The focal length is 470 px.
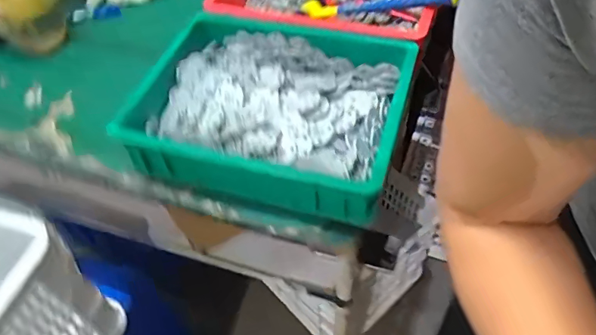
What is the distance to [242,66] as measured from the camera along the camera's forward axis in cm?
68.7

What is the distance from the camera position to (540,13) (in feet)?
0.59

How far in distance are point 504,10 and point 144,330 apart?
1.10 metres

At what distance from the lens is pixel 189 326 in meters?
1.16

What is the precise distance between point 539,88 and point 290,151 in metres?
0.38

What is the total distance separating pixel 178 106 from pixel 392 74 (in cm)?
32.2

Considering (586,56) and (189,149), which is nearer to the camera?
(586,56)

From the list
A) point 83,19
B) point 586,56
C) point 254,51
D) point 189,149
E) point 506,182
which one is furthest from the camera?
point 83,19

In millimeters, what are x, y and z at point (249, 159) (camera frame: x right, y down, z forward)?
(-58, -10, 551)

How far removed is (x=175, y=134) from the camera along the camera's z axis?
2.108ft

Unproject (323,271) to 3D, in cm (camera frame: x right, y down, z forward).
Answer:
(4.2, 17.1, 77.1)

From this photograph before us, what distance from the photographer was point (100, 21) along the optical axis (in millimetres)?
1019

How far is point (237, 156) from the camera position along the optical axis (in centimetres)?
54.8

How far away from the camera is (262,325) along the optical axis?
1.21 metres

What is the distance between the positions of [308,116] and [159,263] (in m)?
0.68

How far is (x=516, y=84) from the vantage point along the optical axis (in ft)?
0.70

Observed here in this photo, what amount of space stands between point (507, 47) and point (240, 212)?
0.44 meters

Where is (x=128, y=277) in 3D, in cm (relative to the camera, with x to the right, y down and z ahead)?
(-38.7, 25.1, 106.5)

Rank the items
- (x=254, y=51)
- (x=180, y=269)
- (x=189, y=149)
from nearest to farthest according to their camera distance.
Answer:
(x=189, y=149) → (x=254, y=51) → (x=180, y=269)

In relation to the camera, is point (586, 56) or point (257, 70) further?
point (257, 70)

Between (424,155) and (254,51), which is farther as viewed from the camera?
(424,155)

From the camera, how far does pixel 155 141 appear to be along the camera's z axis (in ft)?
1.82

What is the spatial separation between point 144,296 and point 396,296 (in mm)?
650
